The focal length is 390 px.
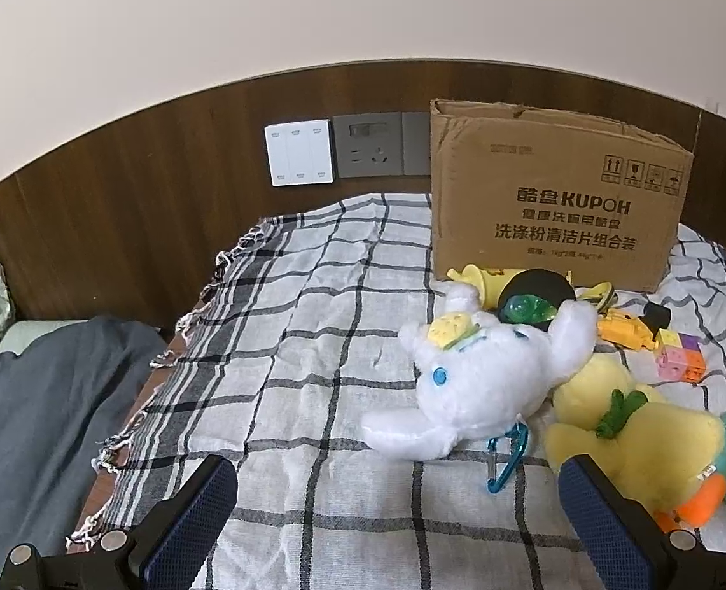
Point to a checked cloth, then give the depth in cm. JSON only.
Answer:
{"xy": [306, 360], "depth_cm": 28.9}

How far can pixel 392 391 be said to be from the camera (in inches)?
10.22

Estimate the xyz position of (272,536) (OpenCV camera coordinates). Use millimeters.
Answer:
(-52, 128, 179)

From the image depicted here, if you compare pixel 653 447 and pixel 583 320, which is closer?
pixel 653 447

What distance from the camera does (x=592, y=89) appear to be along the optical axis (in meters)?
0.382

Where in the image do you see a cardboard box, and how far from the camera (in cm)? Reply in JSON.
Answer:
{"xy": [555, 194], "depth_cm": 28.9}

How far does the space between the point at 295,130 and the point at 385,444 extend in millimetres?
416

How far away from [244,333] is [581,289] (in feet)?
1.036

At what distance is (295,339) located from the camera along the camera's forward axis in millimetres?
311

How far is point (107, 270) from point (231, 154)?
0.388m

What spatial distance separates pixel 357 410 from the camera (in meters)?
0.249

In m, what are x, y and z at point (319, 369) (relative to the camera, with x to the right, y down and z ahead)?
(-0.032, 0.053, 0.280)

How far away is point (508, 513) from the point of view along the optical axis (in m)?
0.176

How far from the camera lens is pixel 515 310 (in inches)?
10.30

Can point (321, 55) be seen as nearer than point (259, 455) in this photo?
No

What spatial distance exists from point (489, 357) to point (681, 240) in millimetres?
431

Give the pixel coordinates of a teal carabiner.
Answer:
(506, 454)

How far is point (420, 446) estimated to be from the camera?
0.653 feet

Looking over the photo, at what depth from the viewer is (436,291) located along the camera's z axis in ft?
1.098

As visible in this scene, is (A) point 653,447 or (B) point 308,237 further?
(B) point 308,237

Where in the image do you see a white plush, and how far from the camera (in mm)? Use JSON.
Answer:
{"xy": [486, 380], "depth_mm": 188}
